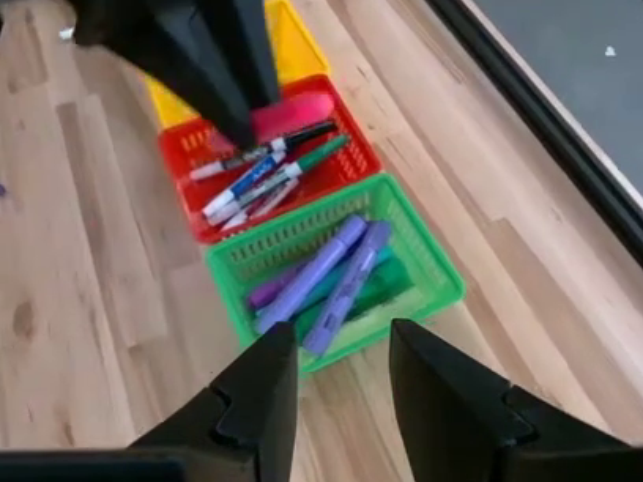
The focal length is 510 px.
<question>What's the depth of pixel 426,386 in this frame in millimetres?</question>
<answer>~81 millimeters</answer>
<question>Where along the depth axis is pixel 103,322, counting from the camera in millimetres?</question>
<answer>~401 millimeters</answer>
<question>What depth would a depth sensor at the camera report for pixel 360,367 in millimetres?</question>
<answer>~380 millimeters</answer>
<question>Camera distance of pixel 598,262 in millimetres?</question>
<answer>~414 millimeters</answer>
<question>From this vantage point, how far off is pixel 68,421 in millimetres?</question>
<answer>~365 millimeters</answer>
